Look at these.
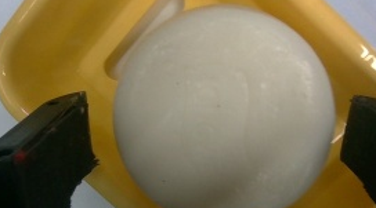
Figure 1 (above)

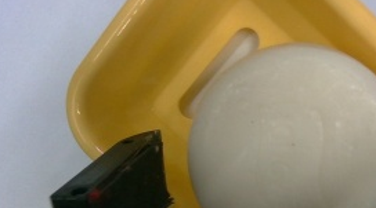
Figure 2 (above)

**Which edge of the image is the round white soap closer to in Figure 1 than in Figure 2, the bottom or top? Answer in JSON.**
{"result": "top"}

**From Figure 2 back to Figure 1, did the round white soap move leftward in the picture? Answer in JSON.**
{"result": "yes"}

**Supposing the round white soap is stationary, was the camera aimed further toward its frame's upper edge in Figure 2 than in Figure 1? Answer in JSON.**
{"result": "yes"}

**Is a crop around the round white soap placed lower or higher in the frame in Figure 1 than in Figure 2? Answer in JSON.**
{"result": "higher"}

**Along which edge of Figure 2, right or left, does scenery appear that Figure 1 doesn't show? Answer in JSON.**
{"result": "left"}

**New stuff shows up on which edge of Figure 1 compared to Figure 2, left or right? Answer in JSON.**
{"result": "right"}

